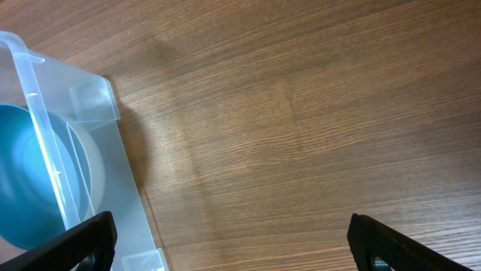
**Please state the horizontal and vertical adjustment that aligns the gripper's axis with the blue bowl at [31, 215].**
Left by 31.7 cm, then down by 19.4 cm.

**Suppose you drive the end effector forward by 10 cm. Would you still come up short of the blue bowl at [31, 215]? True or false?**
True.

